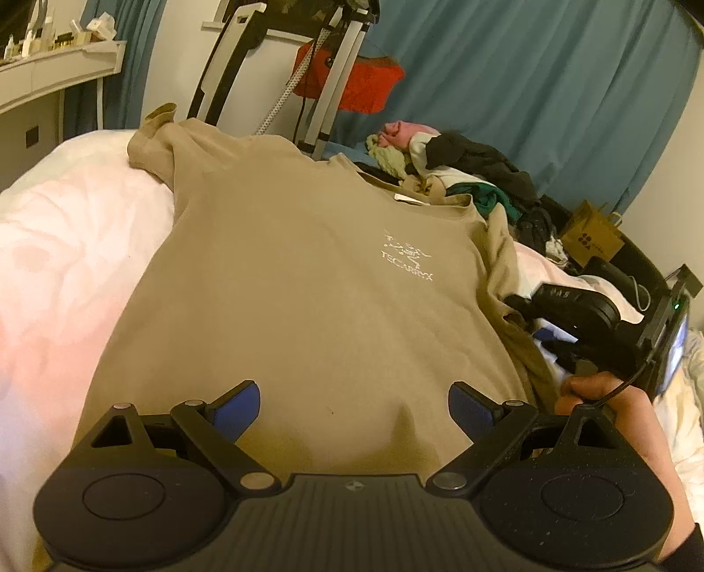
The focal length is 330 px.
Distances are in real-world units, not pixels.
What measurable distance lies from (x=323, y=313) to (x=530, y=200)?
112.2cm

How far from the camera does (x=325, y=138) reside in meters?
1.000

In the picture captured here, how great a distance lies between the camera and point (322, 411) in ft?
0.552

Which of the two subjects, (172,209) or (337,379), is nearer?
(337,379)

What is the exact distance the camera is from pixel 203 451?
2.67 inches

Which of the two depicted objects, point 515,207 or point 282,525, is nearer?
point 282,525

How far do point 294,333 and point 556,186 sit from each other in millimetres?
1697

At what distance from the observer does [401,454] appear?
16.7cm

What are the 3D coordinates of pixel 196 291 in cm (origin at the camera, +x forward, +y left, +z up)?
(18.8, 10.0, 1.0)

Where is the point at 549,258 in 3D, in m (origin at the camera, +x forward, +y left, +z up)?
(1.085, -0.746, 0.187)

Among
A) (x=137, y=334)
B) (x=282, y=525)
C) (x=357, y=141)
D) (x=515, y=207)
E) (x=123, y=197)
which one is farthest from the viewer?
(x=357, y=141)

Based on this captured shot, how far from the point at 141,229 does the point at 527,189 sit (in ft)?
3.868

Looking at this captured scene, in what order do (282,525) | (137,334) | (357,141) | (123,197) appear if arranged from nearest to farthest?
(282,525) < (137,334) < (123,197) < (357,141)

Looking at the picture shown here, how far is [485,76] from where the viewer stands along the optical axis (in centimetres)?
105.5

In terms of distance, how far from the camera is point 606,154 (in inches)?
46.75

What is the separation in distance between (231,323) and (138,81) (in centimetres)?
169.1

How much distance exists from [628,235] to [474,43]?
1343 mm

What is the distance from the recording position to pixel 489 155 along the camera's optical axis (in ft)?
3.161

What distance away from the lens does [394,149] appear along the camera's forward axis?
1085 millimetres

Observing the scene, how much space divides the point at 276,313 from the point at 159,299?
76 mm

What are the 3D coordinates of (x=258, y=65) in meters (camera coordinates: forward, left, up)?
(1.093, 0.426, 1.059)

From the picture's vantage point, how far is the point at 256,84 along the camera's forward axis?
1.151 meters

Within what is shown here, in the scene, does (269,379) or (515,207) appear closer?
(269,379)
